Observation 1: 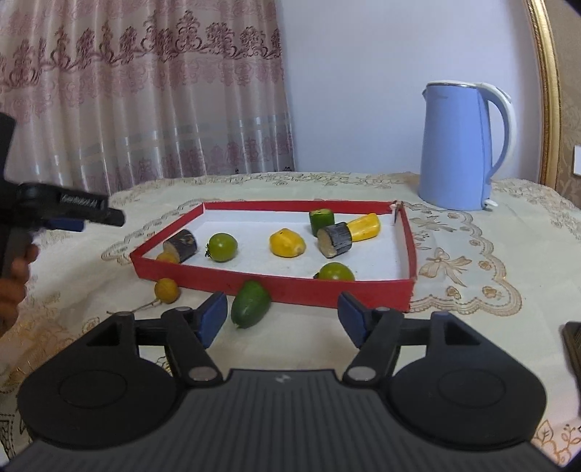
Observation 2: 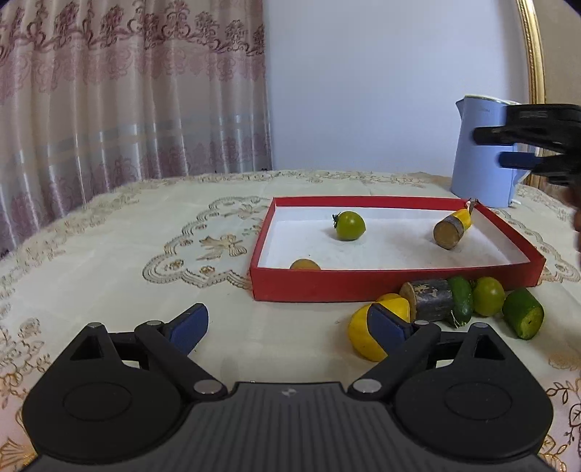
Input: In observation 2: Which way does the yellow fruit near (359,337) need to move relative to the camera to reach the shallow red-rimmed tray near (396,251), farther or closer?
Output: farther
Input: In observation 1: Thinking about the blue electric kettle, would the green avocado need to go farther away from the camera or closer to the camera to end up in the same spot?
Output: farther
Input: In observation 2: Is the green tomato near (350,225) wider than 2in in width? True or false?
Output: false
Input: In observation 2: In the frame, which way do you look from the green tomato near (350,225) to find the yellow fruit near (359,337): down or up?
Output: down
